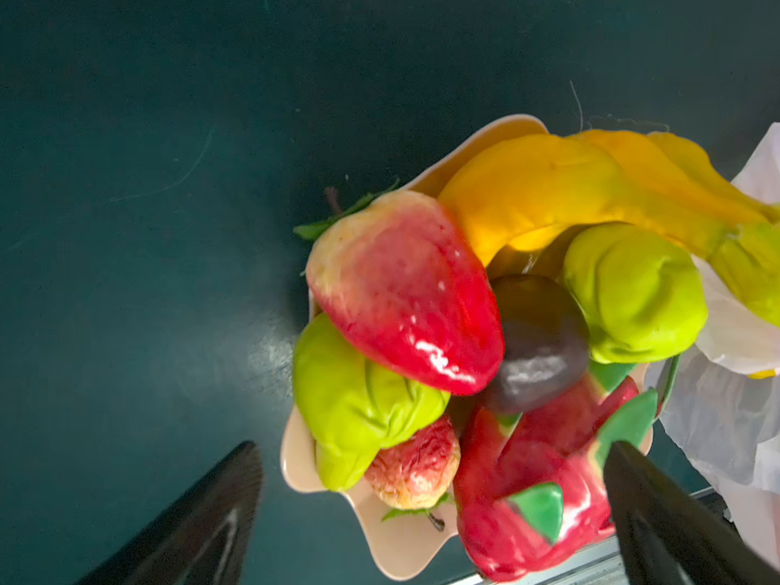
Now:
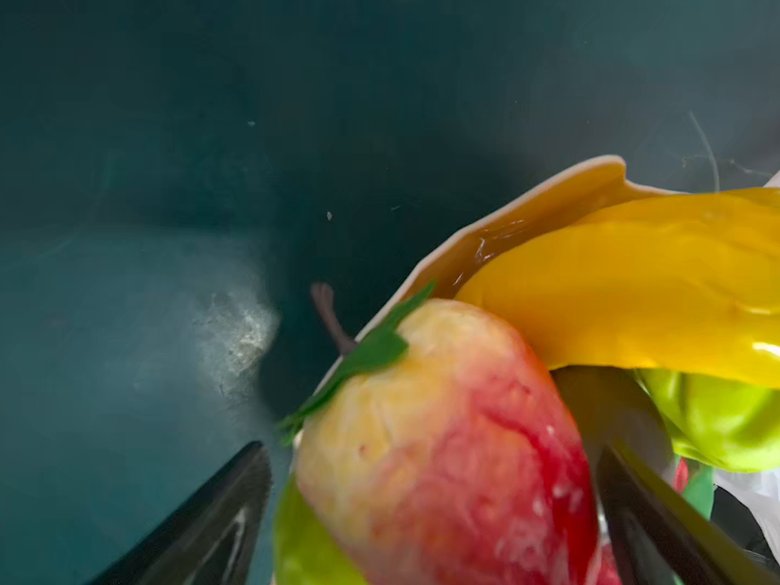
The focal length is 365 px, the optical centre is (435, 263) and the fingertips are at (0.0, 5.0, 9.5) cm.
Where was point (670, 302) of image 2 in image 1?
[522, 169]
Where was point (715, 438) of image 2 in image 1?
[620, 323]
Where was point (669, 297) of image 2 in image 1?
[521, 167]
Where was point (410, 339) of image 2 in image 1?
[373, 198]
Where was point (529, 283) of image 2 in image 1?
[459, 183]
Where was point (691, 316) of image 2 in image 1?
[532, 175]
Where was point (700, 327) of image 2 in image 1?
[537, 180]
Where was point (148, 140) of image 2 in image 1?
[234, 118]
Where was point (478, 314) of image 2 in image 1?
[419, 193]
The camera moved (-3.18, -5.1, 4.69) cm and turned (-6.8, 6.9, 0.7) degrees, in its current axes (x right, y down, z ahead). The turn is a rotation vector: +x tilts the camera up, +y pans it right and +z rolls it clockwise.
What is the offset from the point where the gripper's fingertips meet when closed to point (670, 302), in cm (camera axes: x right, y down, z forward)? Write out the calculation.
In image 1: (522, 169)
Lens distortion: small
With the camera's turn undone = (522, 169) rotated by (6.8, -6.9, -0.7) degrees = (478, 123)
Disparity in x = 478 − 670 = -192 px
Pixels from centre = 478 − 435 = 43 px
Depth = (focal length × move right − pixels from centre × move ahead) ÷ disparity = (365 × (-3.18) − 43 × 4.69) ÷ (-192) = (-1160.7 − 201.67) ÷ (-192) = -1362.37 ÷ (-192) = 7.1 cm
Right of the camera = (x − centre x) × depth ÷ focal length = (670 − 435) × 7.1 ÷ 365 = 4.6 cm
Down from the camera = (y − centre y) × depth ÷ focal length = (302 − 263) × 7.1 ÷ 365 = 0.8 cm
From the fingertips = (right, down, depth) − fingertips = (4.6, 0.8, 7.1) − (0.0, 5.0, 9.5) = (4.6, -4.2, -2.4) cm
If I closed now, would that point be between the fingertips? no
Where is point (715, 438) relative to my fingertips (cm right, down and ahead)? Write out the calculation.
In image 1: (620, 323)
Lens distortion: small
With the camera's turn undone = (620, 323) rotated by (6.8, -6.9, -0.7) degrees = (566, 275)
Disparity in y = 275 − 438 = -163 px
Pixels from centre = 275 − 263 = 12 px
Depth = (focal length × move down − pixels from centre × move ahead) ÷ disparity = (365 × (-5.1) − 12 × 4.69) ÷ (-163) = (-1861.5 − 56.28) ÷ (-163) = -1917.78 ÷ (-163) = 11.8 cm
Right of the camera ≈ 9.1 cm
Down from the camera ≈ 5.3 cm
From the fingertips = (right, down, depth) − fingertips = (9.1, 5.3, 11.8) − (0.0, 5.0, 9.5) = (9.1, 0.3, 2.3) cm
If I closed now, would that point be between the fingertips? no
